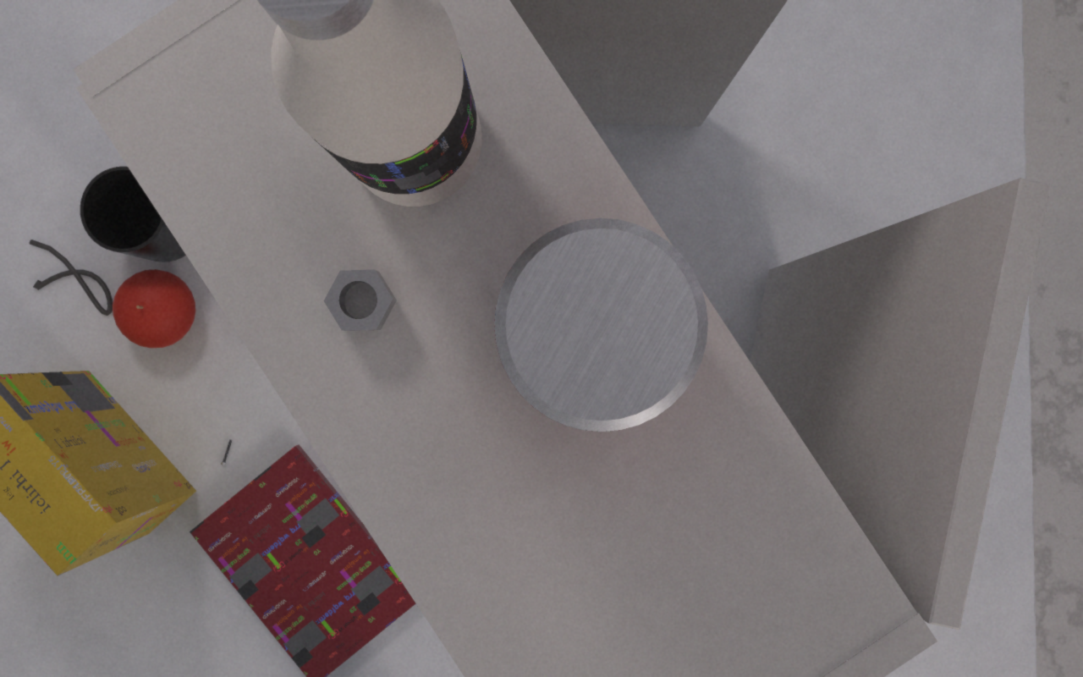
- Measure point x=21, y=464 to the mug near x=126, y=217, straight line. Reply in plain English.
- Measured in 3D, the distance from point x=21, y=464 to the mug near x=126, y=217 is 0.287 m.
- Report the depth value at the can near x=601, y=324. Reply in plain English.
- The can near x=601, y=324 sits 0.394 m from the camera.
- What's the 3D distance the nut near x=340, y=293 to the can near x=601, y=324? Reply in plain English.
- The 3D distance between the nut near x=340, y=293 and the can near x=601, y=324 comes to 0.145 m.
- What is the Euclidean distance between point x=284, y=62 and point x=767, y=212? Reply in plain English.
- Point x=767, y=212 lies at a distance from point x=284, y=62 of about 0.786 m.
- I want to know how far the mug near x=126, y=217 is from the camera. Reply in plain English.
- The mug near x=126, y=217 appears at a camera distance of 1.068 m.
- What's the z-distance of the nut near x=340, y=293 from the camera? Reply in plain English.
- The camera sees the nut near x=340, y=293 at a depth of 0.491 m.
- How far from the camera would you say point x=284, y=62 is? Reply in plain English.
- Point x=284, y=62 sits 0.343 m from the camera.
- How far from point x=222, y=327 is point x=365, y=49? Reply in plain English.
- Going straight from point x=365, y=49 to point x=222, y=327 covers 0.805 m.
